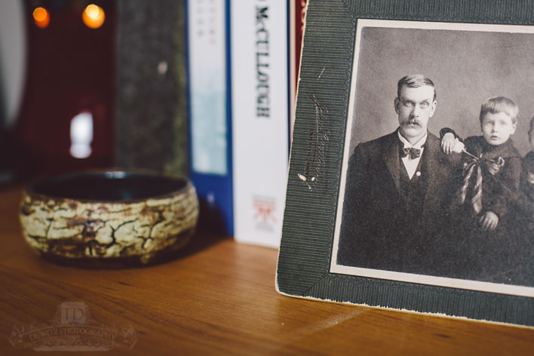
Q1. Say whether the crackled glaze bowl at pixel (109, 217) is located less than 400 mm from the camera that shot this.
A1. nope

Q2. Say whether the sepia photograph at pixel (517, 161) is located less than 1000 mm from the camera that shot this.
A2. yep

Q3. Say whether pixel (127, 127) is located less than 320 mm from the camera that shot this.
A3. nope

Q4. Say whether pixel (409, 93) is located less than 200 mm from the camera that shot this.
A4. nope

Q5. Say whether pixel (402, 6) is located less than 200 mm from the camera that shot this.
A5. nope

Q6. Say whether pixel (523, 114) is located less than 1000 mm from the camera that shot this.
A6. yep

